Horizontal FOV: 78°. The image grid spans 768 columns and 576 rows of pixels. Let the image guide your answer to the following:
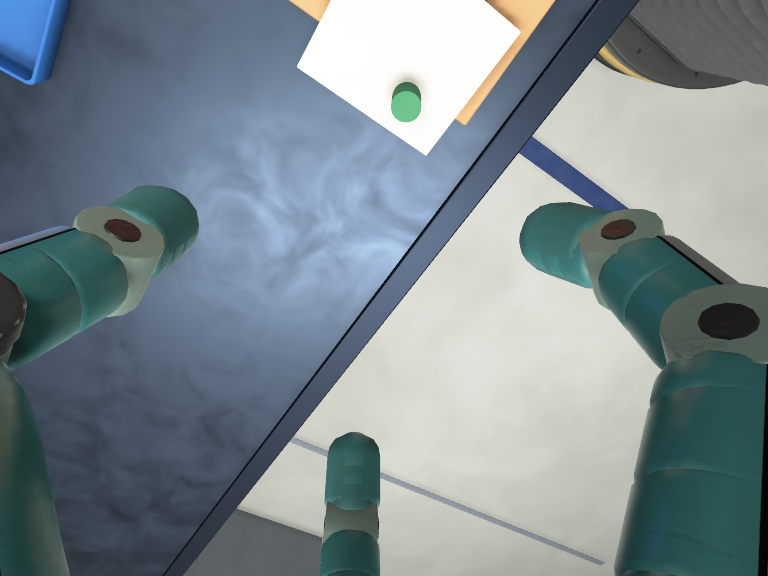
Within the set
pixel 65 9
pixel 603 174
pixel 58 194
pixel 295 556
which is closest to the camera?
pixel 65 9

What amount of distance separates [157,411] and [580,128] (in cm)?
113.1

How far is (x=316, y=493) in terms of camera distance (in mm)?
1923

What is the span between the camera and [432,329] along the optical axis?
1.502 m

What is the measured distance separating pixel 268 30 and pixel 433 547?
2.289 metres

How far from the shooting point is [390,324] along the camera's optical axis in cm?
148.8

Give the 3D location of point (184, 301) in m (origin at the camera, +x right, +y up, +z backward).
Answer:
(-0.193, -0.013, -0.457)

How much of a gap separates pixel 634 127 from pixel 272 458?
1.157 meters

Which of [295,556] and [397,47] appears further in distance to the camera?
[295,556]

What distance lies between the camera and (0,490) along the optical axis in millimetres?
49

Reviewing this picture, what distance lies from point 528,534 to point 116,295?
2400mm

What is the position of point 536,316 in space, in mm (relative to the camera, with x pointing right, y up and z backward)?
(480, -90, -1486)

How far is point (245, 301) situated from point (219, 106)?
18.0 centimetres

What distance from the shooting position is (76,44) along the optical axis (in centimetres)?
34.0

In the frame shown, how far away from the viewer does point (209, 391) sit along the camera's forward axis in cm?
51.9

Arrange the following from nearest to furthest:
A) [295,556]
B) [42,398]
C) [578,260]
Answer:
[578,260] < [42,398] < [295,556]

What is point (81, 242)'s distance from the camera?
0.274ft

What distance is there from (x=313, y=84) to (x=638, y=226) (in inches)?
12.45

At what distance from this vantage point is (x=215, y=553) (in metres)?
1.783

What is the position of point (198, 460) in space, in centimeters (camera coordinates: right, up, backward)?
(-22.7, -21.1, -57.7)

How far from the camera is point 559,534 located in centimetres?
211.9

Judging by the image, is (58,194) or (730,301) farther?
(58,194)

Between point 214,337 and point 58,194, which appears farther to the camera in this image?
point 214,337
